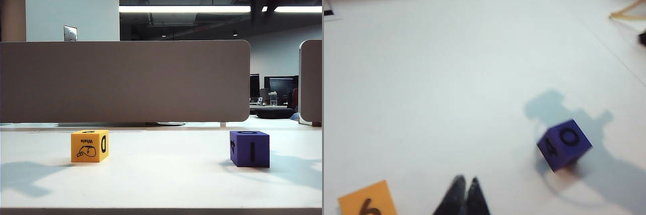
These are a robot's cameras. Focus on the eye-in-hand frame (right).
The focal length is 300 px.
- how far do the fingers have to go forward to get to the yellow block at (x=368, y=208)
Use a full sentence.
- The approach depth from the fingertips to the yellow block at (x=368, y=208) is about 14.4 centimetres.
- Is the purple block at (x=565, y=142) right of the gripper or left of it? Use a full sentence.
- For alignment with the purple block at (x=565, y=142), the direction of travel is right.
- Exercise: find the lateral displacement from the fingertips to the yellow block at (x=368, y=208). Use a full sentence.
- The side offset from the fingertips to the yellow block at (x=368, y=208) works out to 12.7 centimetres left.
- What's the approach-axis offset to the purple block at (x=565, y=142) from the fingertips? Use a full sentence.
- The approach-axis offset between the TCP and the purple block at (x=565, y=142) is 27.3 centimetres.
